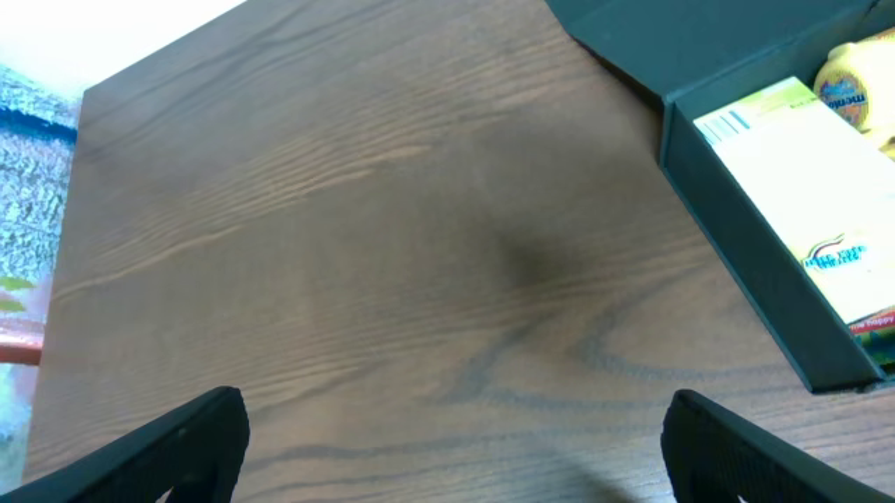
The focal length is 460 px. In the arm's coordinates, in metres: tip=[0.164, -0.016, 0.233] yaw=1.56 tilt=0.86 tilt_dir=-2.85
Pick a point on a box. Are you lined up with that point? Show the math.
Box: pixel (663, 53)
Spot straight below the gripper: (566, 418)
Error right in the image ≈ 0.100 m
Error up in the image ≈ 0.281 m
Image right, in the arm's axes = (cos(yaw), sin(yaw)) = (cos(1.56), sin(1.56)) = (0.011, 1.000)
Image up, in the arm's axes = (-sin(yaw), cos(yaw)) = (-1.000, 0.011)
Move = error right · image right + error up · image up = 0.100 · (0.011, 1.000) + 0.281 · (-1.000, 0.011) = (-0.280, 0.103) m
Goal = tip + move = (0.164, -0.016) + (-0.280, 0.103) = (-0.116, 0.087) m
Distance to move = √((-0.280)² + 0.103²) = 0.298 m
Lined up (within 0.02 m)? 0.298 ≥ 0.02, so no
